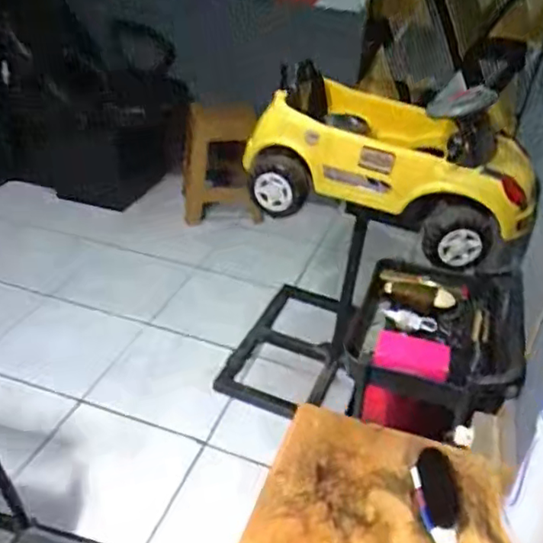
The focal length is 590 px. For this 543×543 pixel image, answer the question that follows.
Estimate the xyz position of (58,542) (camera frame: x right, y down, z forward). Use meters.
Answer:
(-0.411, 0.523, 1.144)

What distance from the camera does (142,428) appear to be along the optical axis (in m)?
1.66

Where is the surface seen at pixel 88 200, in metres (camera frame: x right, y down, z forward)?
(-0.677, -0.264, 2.200)

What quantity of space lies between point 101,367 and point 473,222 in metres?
1.38

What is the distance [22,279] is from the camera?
2.13 meters

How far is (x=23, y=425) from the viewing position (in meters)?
1.58

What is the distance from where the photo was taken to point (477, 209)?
1.38 m

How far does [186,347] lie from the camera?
1.92 m

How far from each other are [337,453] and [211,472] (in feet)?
3.89

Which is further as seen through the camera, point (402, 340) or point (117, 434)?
point (117, 434)

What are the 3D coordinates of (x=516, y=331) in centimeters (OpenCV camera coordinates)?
(44.1, 10.8, 106.6)

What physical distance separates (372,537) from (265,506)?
0.08 meters

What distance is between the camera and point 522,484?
1.380ft

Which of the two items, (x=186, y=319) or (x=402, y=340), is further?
(x=186, y=319)

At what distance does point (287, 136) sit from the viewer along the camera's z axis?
54.45 inches

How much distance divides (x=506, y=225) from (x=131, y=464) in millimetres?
1119

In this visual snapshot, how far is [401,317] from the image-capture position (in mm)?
1157

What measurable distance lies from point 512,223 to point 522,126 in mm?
354

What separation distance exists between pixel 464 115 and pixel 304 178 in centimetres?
40.0

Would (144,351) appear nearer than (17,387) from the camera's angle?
No

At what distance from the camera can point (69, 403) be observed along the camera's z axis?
168.0 cm

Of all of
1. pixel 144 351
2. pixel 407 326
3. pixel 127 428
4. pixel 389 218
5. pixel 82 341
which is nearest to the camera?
pixel 407 326

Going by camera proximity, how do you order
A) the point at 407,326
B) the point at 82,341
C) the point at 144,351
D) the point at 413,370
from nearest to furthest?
the point at 413,370
the point at 407,326
the point at 144,351
the point at 82,341
